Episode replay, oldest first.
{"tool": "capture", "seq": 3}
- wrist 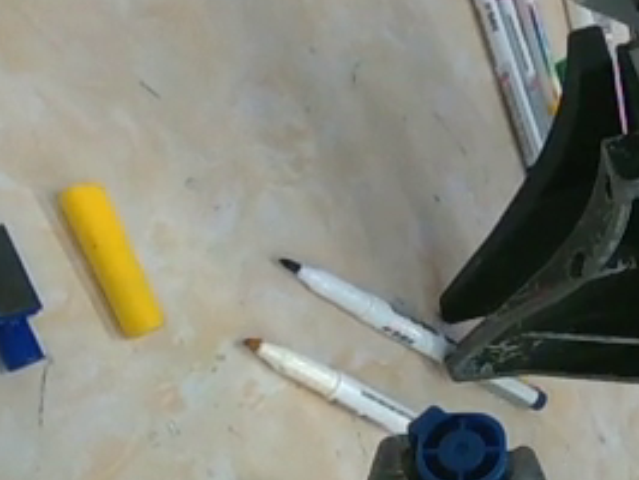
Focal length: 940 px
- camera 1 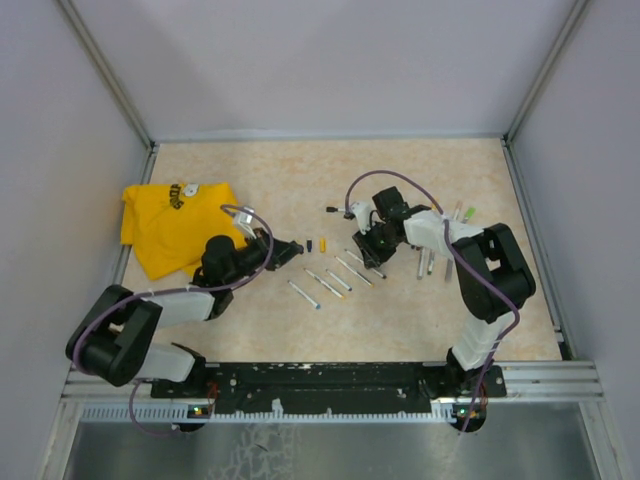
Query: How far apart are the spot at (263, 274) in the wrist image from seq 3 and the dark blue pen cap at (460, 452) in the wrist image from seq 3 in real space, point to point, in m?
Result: 0.19 m
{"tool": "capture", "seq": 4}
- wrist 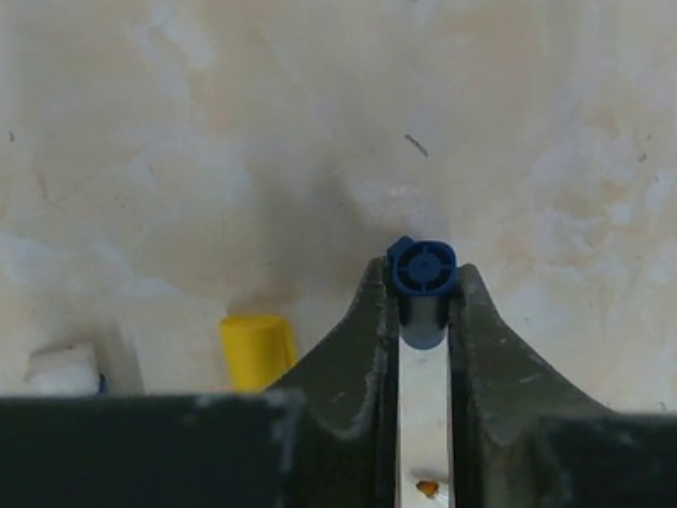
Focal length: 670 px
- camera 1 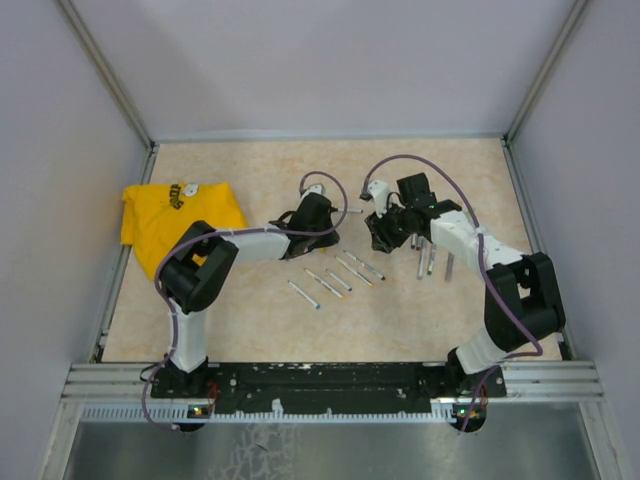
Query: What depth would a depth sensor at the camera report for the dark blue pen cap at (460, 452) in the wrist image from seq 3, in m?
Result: 0.12 m
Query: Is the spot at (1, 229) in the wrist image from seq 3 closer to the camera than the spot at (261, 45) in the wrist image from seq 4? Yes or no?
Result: no
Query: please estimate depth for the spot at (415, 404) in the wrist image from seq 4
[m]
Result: 0.17 m
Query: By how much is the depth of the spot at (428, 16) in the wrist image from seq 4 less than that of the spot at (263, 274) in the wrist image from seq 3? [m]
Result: 0.16 m
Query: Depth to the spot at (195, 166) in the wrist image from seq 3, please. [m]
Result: 0.30 m
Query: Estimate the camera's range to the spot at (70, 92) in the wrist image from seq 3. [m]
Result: 0.28 m
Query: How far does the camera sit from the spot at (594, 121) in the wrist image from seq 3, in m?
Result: 0.29 m
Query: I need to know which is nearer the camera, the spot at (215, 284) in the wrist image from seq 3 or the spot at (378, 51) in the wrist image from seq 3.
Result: the spot at (215, 284) in the wrist image from seq 3
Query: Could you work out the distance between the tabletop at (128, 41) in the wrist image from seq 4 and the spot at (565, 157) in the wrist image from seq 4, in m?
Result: 0.10 m
